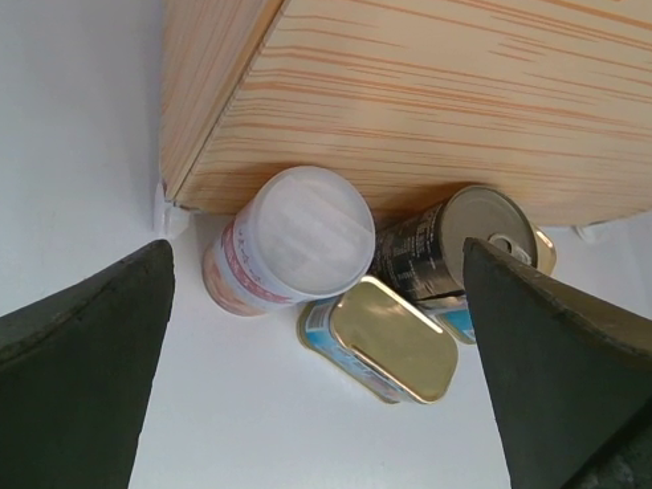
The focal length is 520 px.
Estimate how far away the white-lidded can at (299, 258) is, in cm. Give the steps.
Physical size ≈ 6.0 cm
Edges: (246, 205), (335, 294)
Apparent size = sqrt((335 - 246)^2 + (294 - 205)^2) = 126 px
Distance from the camera = focal length * physical size / apparent size = 520 * 6.0 / 126 = 24.8 cm
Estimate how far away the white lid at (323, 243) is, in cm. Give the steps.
Physical size ≈ 6.5 cm
Edges: (272, 179), (355, 282)
Apparent size = sqrt((355 - 272)^2 + (282 - 179)^2) = 132 px
Distance from the camera = focal length * physical size / apparent size = 520 * 6.5 / 132 = 25.6 cm
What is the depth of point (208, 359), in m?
0.329
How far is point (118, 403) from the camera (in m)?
0.108
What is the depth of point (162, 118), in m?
0.349
